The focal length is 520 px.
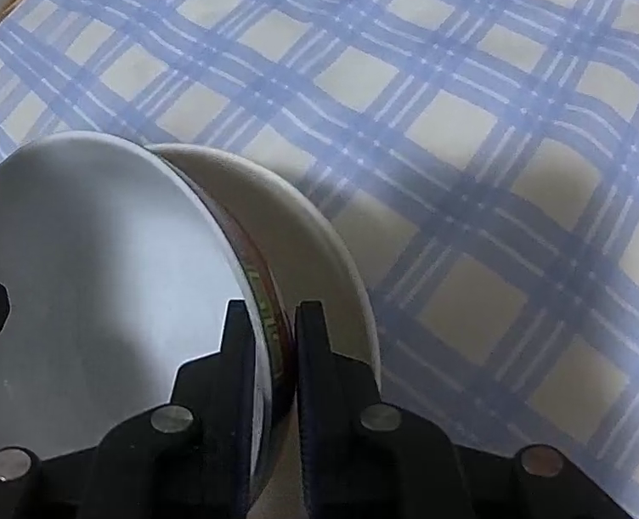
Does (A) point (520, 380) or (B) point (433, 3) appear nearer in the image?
(A) point (520, 380)

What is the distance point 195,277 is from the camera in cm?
14.2

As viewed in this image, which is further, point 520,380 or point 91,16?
point 91,16

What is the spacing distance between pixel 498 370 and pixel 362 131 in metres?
0.11

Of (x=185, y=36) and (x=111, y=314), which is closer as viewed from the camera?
(x=111, y=314)

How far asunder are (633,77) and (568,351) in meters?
0.12

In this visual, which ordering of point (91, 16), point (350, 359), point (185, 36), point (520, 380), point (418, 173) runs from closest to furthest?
point (350, 359), point (520, 380), point (418, 173), point (185, 36), point (91, 16)

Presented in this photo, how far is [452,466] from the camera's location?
7.1cm

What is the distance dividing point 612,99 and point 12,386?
25.0 centimetres

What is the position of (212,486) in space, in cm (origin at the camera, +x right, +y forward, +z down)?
(-1.5, 7.0, 3.3)

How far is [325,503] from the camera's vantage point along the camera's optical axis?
2.80 inches

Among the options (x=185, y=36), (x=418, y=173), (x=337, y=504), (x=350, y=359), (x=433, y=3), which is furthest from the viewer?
(x=185, y=36)

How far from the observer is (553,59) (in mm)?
204

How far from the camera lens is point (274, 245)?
135 mm

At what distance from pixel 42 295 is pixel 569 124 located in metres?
0.20

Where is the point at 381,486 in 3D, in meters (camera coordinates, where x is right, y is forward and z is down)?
(0.010, 0.074, 0.034)

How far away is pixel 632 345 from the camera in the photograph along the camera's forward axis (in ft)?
0.53

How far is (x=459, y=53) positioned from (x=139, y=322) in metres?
0.17

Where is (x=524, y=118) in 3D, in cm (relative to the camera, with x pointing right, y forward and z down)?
(8.4, 19.6, -5.4)

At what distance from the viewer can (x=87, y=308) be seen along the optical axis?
0.15 m

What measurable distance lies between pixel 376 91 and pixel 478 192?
6.5cm

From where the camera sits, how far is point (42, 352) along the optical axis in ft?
0.50

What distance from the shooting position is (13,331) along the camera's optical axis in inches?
5.75
